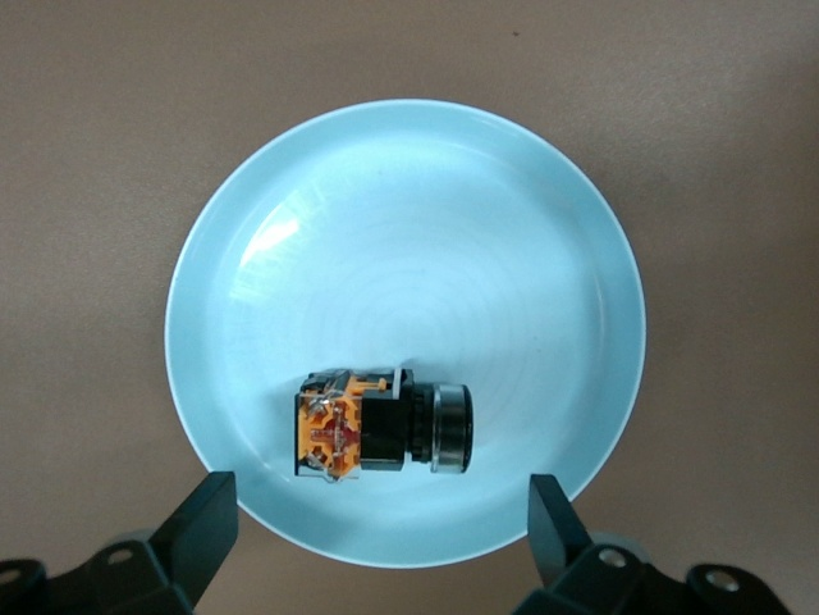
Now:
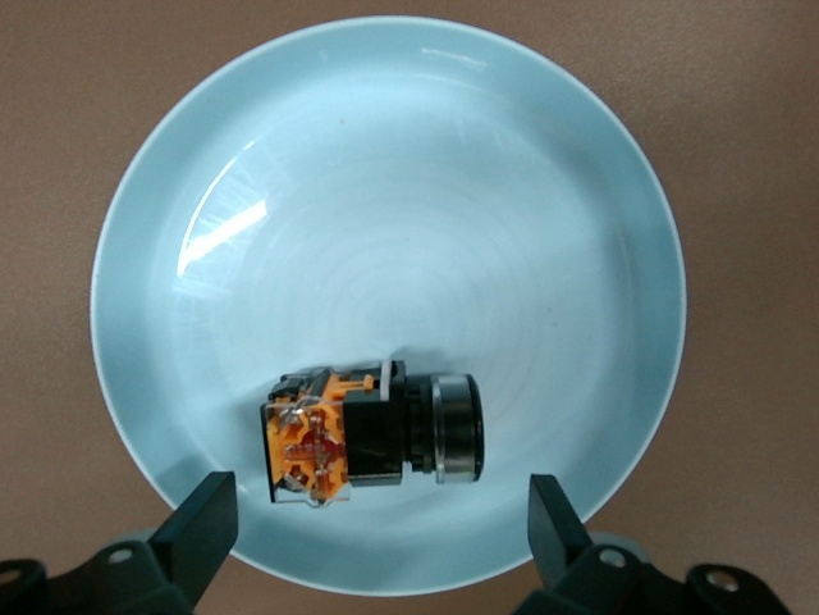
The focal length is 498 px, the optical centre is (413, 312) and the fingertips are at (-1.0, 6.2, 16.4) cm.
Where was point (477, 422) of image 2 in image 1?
[468, 424]
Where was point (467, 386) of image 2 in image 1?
[463, 394]
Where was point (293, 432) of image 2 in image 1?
[319, 418]
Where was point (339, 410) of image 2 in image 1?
[358, 403]
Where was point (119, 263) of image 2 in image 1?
[192, 271]
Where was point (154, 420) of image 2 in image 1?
[202, 402]
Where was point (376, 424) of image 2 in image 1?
[386, 418]
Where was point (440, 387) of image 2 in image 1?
[441, 393]
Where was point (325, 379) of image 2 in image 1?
[346, 379]
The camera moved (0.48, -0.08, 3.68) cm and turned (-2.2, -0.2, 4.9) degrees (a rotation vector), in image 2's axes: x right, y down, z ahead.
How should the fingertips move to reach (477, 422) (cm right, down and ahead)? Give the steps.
In image 1: (468, 424)
Lens distortion: small
Without the rotation = (468, 424) rotated by (2.2, 0.2, -4.9) degrees = (478, 399)
Disparity in y = 399 - 422 = -23 px
Pixels from centre = 399 - 312 = 87 px
Depth = (focal length · move down - pixels from centre · move ahead) / disparity = (498 · (-0.08) - 87 · 3.68) / (-23) = (-39.84 - 320.16) / (-23) = -360 / (-23) = 15.7 cm
Right of the camera = (x - centre x) · depth / focal length = (477 - 413) · 15.7 / 498 = 2.0 cm
Down from the camera = (y - centre y) · depth / focal length = (422 - 312) · 15.7 / 498 = 3.5 cm
From the fingertips = (right, down, depth) - fingertips = (2.0, 3.5, 15.7) - (-1.0, 6.2, 16.4) = (3.0, -2.7, -0.7) cm
Between the fingers? no
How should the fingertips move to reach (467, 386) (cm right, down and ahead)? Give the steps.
In image 1: (463, 394)
Lens distortion: small
Without the rotation = (463, 394) rotated by (2.2, 0.2, -4.9) degrees = (470, 370)
Disparity in y = 370 - 386 = -16 px
Pixels from centre = 370 - 312 = 58 px
Depth = (focal length · move down - pixels from centre · move ahead) / disparity = (498 · (-0.08) - 58 · 3.68) / (-16) = (-39.84 - 213.44) / (-16) = -253.28 / (-16) = 15.8 cm
Right of the camera = (x - centre x) · depth / focal length = (467 - 413) · 15.8 / 498 = 1.7 cm
Down from the camera = (y - centre y) · depth / focal length = (386 - 312) · 15.8 / 498 = 2.3 cm
From the fingertips = (right, down, depth) - fingertips = (1.7, 2.3, 15.8) - (-1.0, 6.2, 16.4) = (2.7, -3.9, -0.6) cm
Between the fingers? no
